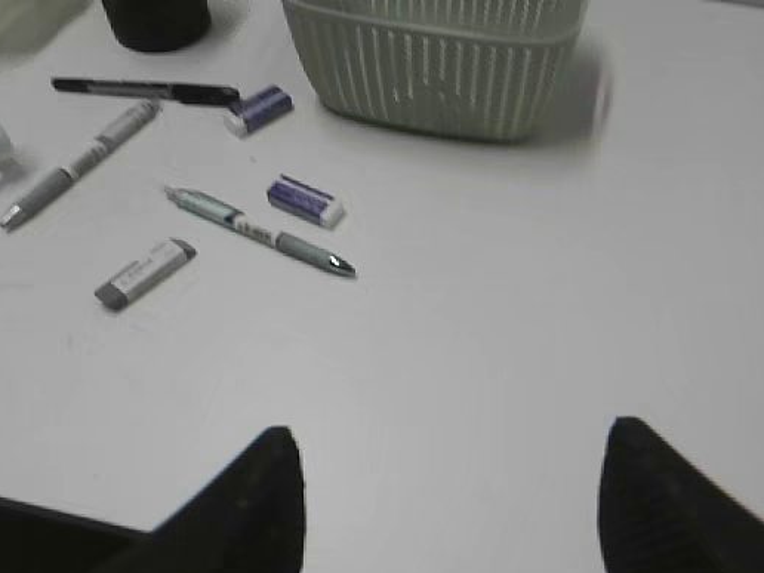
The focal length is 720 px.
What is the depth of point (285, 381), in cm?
41.6
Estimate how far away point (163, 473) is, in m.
0.382
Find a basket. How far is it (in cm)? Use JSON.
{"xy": [446, 67], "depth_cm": 47.7}
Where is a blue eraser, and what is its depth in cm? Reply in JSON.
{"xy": [298, 199], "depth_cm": 48.4}
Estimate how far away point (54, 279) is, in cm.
45.1
